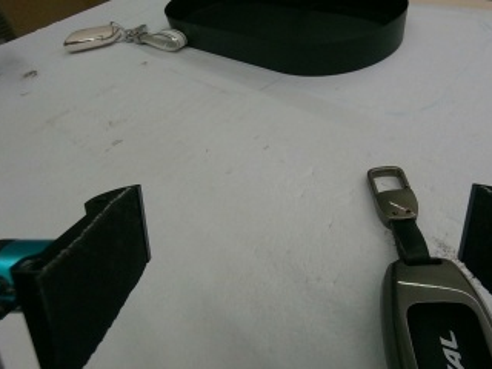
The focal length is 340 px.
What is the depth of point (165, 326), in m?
0.158
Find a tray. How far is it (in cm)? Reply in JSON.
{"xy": [389, 34], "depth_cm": 28.4}
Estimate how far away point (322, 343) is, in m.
0.141
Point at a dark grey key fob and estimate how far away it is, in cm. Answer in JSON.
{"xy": [438, 315], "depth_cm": 12.8}
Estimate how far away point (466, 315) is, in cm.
12.6
